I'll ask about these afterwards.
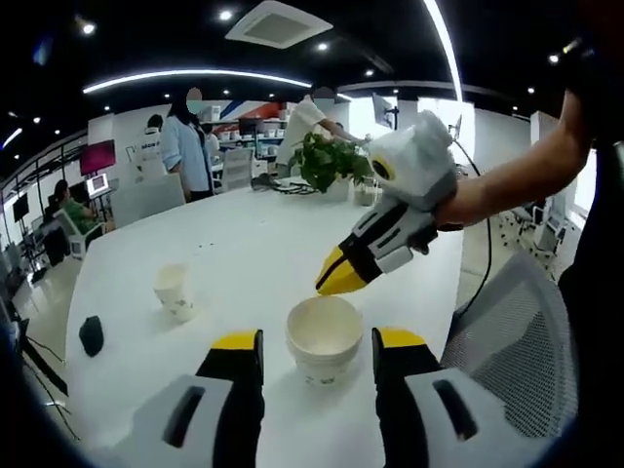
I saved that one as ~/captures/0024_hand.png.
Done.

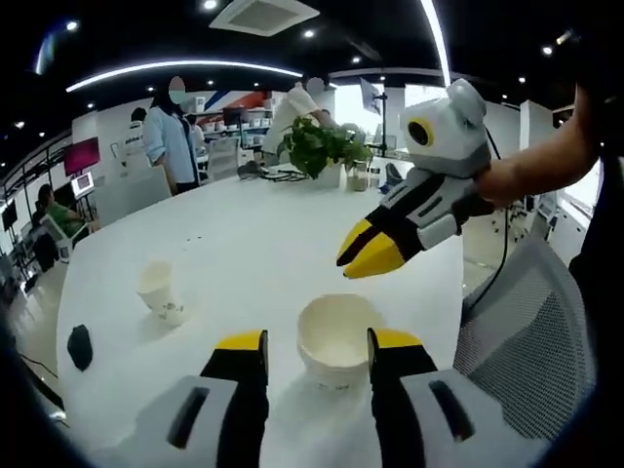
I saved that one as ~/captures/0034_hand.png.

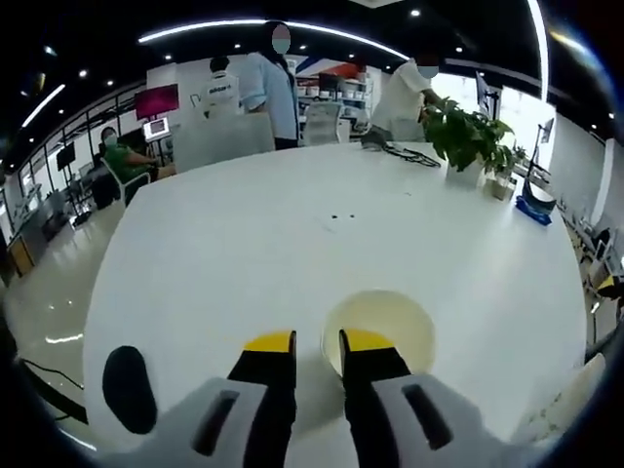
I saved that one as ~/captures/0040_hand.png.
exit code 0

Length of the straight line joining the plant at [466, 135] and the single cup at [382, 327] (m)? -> 0.663 m.
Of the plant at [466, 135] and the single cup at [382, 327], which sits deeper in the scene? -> The plant.
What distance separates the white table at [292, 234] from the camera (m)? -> 0.333 m.
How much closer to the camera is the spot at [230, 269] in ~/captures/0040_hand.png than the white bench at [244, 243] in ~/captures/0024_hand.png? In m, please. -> 0.291 m.
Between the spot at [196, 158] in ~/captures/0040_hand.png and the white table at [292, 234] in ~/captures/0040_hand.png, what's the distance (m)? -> 0.621 m.
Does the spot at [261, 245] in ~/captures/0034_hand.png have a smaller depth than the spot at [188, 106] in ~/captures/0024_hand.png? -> Yes.
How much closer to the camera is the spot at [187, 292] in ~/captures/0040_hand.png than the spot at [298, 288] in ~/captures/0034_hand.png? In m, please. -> 0.115 m.
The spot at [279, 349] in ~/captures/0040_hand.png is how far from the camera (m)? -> 0.085 m.
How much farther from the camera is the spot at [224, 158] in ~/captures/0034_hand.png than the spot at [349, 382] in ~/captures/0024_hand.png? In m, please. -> 1.933 m.
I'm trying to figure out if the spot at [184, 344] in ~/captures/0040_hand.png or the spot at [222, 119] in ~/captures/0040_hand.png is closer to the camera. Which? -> The spot at [184, 344] in ~/captures/0040_hand.png.
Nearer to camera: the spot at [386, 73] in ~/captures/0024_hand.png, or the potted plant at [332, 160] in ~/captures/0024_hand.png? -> The potted plant at [332, 160] in ~/captures/0024_hand.png.
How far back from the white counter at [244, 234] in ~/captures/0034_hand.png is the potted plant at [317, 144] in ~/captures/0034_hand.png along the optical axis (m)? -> 0.204 m.
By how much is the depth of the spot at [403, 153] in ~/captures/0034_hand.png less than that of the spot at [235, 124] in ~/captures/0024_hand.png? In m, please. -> 1.479 m.
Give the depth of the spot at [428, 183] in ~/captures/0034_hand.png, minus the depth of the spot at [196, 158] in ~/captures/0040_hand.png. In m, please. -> -0.497 m.
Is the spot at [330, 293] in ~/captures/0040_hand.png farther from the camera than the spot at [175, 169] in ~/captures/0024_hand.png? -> No.
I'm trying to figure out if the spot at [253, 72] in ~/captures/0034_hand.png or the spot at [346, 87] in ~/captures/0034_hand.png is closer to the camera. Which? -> The spot at [253, 72] in ~/captures/0034_hand.png.
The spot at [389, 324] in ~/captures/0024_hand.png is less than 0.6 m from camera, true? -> Yes.
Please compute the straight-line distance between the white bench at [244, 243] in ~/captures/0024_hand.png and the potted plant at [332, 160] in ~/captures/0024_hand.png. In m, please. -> 0.466 m.
